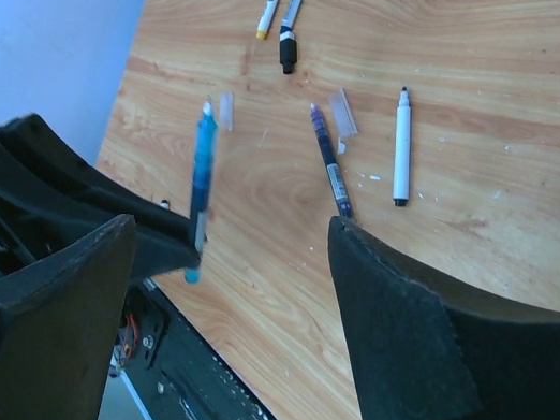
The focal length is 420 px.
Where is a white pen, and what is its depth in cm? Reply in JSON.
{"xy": [402, 144], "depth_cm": 29.1}
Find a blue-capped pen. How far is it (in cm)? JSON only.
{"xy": [202, 188], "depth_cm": 20.3}
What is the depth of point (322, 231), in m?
0.34
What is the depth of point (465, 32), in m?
0.28
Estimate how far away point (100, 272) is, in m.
0.11
